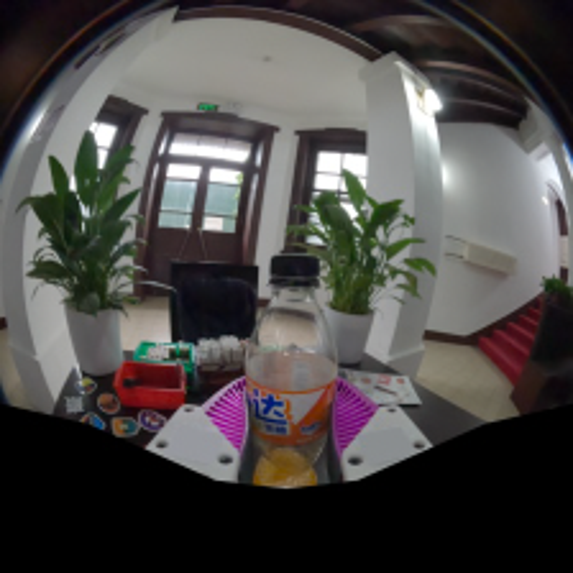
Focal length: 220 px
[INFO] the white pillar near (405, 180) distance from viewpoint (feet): 3.7
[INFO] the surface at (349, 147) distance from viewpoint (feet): 10.4
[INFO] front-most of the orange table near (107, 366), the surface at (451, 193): not in view
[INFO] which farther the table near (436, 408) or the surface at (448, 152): surface at (448, 152)
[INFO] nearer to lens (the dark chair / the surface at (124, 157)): surface at (124, 157)
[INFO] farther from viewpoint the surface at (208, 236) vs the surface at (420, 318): surface at (208, 236)
